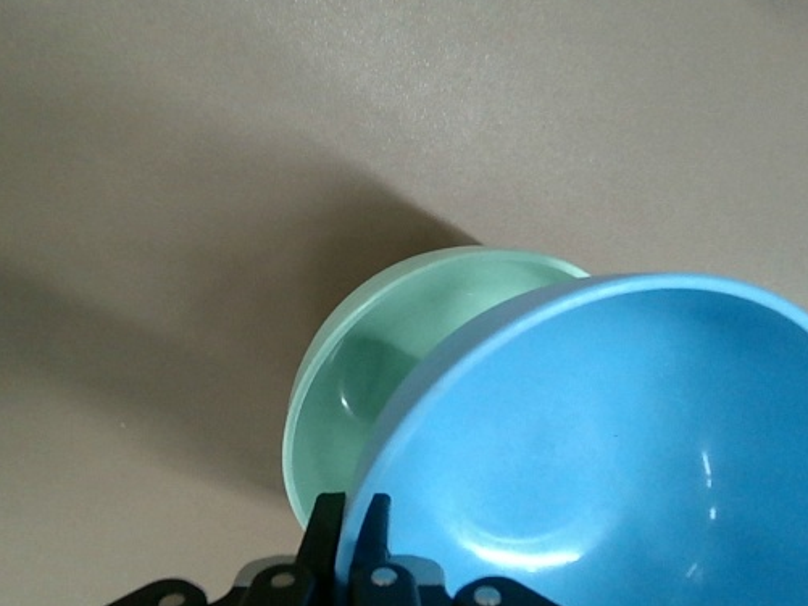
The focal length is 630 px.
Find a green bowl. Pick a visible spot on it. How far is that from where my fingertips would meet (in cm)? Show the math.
Where the fingertips would meet: at (351, 529), depth ≈ 16.4 cm
Green bowl: at (408, 307), depth ≈ 23.5 cm
Forward = object depth - fingertip depth = 23.5 - 16.4 = 7.1 cm
Right of the fingertips ≈ 1.7 cm
Down from the fingertips ≈ -5.7 cm
Total distance = √(forward² + right² + down²) = √(7.1² + 1.7² + (-5.7)²) = 9.3 cm
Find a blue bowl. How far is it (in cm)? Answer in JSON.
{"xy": [652, 448], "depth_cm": 18.5}
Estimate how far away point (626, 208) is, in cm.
26.9
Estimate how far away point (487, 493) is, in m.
0.184
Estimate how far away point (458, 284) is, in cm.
23.0
